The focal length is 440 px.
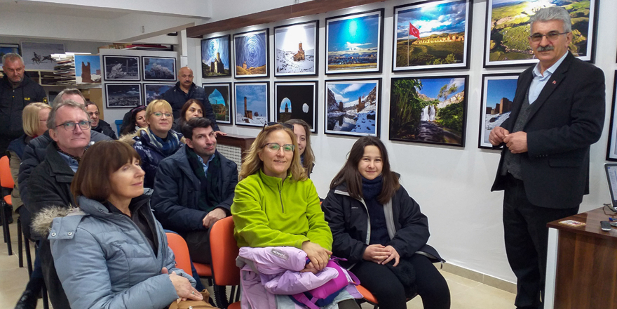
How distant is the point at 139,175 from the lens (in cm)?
179

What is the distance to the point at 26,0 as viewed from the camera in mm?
5070

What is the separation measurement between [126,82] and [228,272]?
254 inches

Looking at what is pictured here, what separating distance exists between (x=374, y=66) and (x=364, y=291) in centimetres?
243

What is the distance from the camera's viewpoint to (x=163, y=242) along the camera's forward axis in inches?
75.6

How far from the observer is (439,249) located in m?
3.87

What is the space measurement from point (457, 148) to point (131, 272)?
8.98 ft

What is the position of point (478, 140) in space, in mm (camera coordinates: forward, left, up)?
(3441, -1341, 113)

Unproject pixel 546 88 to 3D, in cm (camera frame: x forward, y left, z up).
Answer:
(244, -133, 37)

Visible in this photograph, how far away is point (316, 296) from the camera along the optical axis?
205cm

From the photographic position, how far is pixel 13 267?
3.97m

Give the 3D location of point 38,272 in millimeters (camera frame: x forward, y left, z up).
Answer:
(2164, 1340, -582)

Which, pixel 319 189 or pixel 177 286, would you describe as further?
pixel 319 189

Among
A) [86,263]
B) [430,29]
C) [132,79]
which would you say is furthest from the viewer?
[132,79]

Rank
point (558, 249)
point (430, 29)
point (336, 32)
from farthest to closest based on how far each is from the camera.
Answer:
point (336, 32) → point (430, 29) → point (558, 249)

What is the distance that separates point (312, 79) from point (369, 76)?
79 centimetres

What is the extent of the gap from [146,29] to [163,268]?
747cm

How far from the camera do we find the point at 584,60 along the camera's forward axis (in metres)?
2.88

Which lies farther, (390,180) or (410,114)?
(410,114)

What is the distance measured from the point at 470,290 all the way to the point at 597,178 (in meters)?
1.24

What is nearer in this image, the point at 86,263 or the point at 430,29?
the point at 86,263

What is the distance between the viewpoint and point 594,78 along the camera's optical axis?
2336 mm

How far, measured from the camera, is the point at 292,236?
221cm
